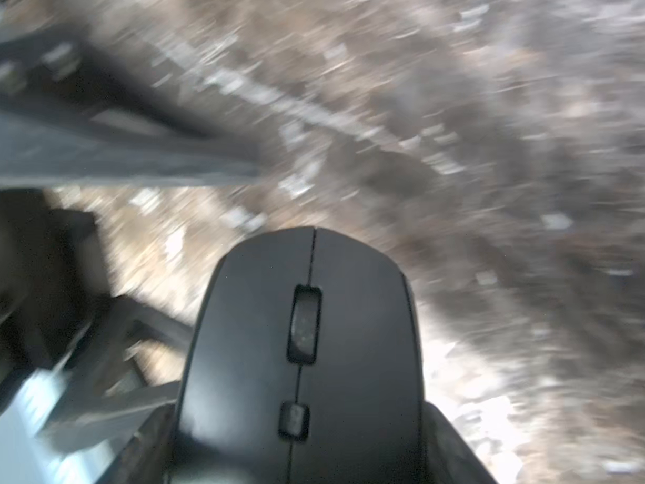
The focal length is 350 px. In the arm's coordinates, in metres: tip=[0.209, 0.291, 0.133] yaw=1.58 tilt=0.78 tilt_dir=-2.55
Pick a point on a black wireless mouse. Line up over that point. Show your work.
Black wireless mouse: at (303, 395)
Where the gripper would land: (292, 417)
Gap right in the image ≈ 0.007 m
Gap up in the image ≈ 0.009 m
Image right, in the arm's axes = (cos(yaw), sin(yaw)) = (cos(1.58), sin(1.58)) = (-0.009, 1.000)
Image up, in the arm's axes = (-sin(yaw), cos(yaw)) = (-1.000, -0.009)
Move = gap right × image right + gap up × image up = 0.007 × (-0.009, 1.000) + 0.009 × (-1.000, -0.009) = (-0.009, 0.007) m
Goal = tip + move = (0.209, 0.291) + (-0.009, 0.007) = (0.200, 0.298) m
Length of the move = √((-0.009)² + 0.007²) = 0.011 m
Already lined up (within 0.02 m)? 0.011 < 0.02, so yes
